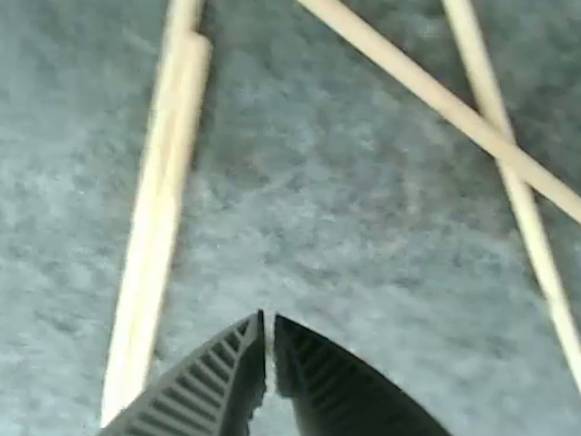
viewer distance to the surface at (x=427, y=119) - 14.9cm
viewer distance to the surface at (x=129, y=143) - 14.7cm
viewer distance to the surface at (x=374, y=175) - 15.5cm
viewer distance to the surface at (x=193, y=60) - 13.8cm
viewer distance to the surface at (x=467, y=46) - 14.0cm
viewer distance to the surface at (x=147, y=235) - 15.7cm
